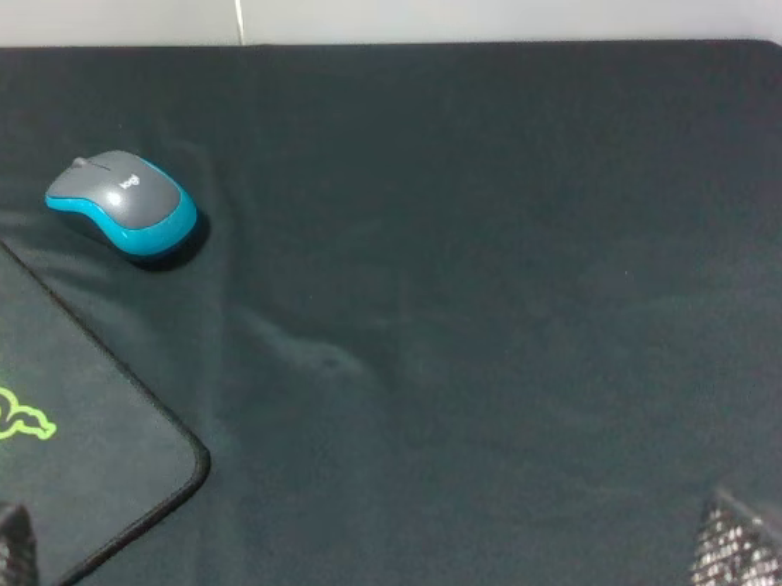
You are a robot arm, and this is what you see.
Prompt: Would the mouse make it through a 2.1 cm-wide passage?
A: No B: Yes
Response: A

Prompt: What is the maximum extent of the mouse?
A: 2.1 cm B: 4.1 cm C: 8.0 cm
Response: C

